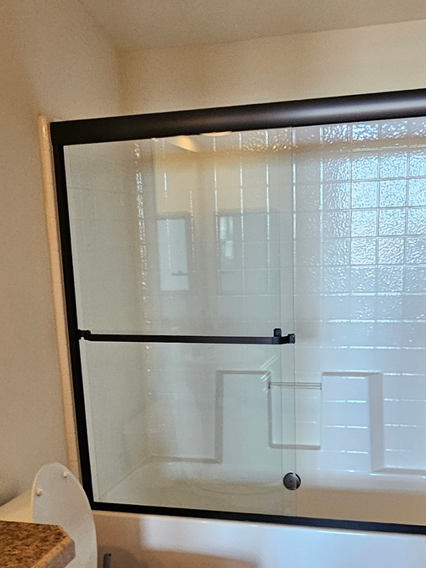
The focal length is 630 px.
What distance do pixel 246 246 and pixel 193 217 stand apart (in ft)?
0.94

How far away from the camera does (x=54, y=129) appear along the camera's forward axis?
8.19 ft

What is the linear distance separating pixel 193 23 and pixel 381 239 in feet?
4.00

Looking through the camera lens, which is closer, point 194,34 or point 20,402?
point 20,402

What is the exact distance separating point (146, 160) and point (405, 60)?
46.2 inches

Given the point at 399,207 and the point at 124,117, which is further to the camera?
the point at 399,207

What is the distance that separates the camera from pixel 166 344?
2.72 m

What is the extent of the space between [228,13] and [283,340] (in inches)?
52.7

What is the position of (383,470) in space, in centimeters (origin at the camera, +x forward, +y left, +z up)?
(289, -82, -90)

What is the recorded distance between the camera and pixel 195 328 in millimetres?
2782

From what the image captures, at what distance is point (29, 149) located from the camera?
239 cm

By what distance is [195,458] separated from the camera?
272cm

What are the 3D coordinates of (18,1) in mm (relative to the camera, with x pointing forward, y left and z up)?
(2338, 641, 900)

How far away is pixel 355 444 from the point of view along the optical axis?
2.97m

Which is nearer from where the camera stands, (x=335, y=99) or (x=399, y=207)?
(x=335, y=99)

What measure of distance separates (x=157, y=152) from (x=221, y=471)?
1.43 meters

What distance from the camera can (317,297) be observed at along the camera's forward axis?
3069 mm

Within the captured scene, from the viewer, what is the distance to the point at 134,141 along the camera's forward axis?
287cm

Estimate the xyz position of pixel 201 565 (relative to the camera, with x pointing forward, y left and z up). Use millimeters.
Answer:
(2384, 49, -1139)

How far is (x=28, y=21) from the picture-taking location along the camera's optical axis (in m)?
2.39

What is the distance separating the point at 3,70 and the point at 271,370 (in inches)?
57.7
